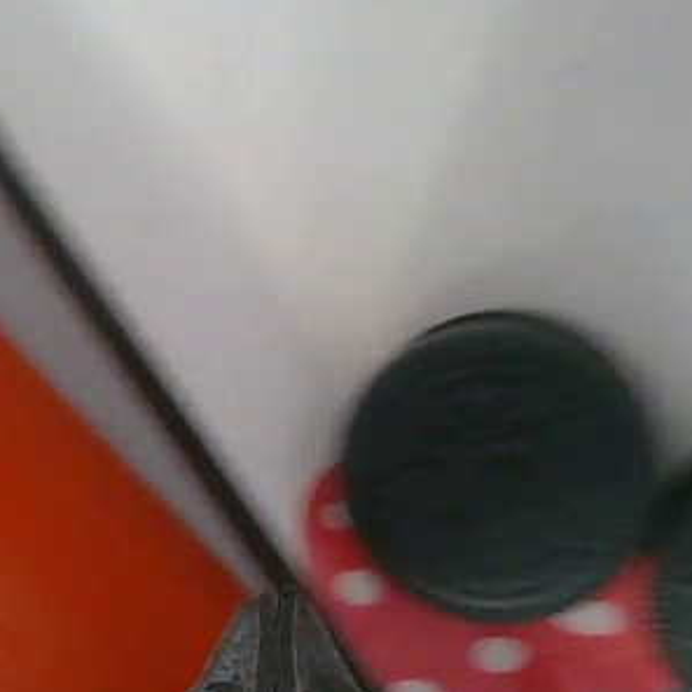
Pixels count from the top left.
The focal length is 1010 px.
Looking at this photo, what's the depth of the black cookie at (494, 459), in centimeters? 14.2 centimeters.
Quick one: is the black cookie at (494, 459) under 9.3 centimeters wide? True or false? True.
